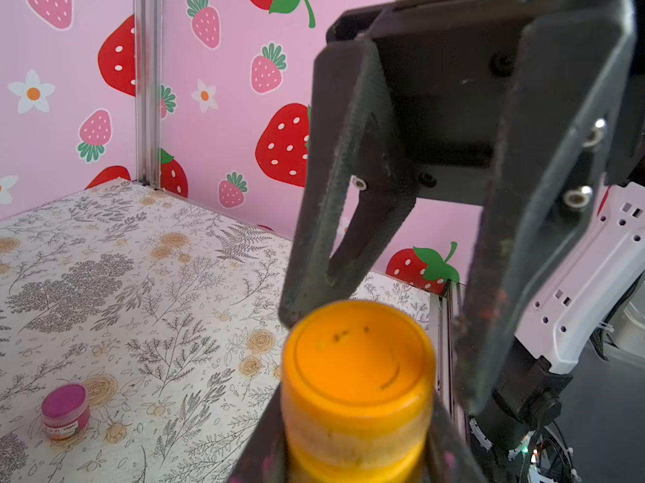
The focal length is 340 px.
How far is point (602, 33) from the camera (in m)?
0.072
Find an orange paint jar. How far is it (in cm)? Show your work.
Pixel: (358, 433)
Edges: (282, 394), (433, 394)
Apparent span = 433 - 282 = 151 px
Real span ≈ 2.9 cm
Distance = focal length × real span / apparent span = 340 × 2.9 / 151 = 6.5 cm
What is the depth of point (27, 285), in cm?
44.5
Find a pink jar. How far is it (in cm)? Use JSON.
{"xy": [65, 411], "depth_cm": 30.8}
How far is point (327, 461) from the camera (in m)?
0.062
